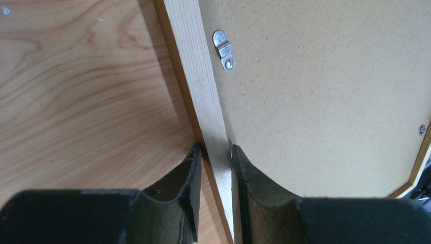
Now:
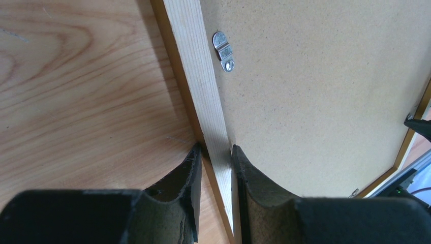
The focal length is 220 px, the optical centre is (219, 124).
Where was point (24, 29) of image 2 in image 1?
out of view
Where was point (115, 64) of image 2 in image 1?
[30, 86]
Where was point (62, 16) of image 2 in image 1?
out of view
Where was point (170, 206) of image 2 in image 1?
on the gripper
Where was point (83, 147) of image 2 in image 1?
[22, 174]
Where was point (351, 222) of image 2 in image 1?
on the gripper
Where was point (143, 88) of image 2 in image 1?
[72, 105]
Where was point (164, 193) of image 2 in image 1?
on the gripper
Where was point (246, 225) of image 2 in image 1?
on the gripper
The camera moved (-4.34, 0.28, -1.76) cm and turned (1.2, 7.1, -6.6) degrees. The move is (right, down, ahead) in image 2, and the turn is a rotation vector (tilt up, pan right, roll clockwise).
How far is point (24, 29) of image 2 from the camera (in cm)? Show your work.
Match in image 1: out of view, so can't triangulate
Estimated depth ≈ 8.2 cm
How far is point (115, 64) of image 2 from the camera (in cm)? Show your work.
Match in image 1: (30, 86)
Lens distortion: small
Without the rotation = (30, 86) rotated by (-1.2, -7.1, 6.6) degrees = (-16, 61)
Disparity in x = -16 - 115 = -131 px
Pixels from centre = -16 - 219 = -235 px
Depth = (focal length * move right - pixels from centre * move ahead) / disparity = (220 * (-4.34) - (-235) * (-1.76)) / (-131) = (-954.8 - 413.6) / (-131) = -1368.4 / (-131) = 10.4 cm
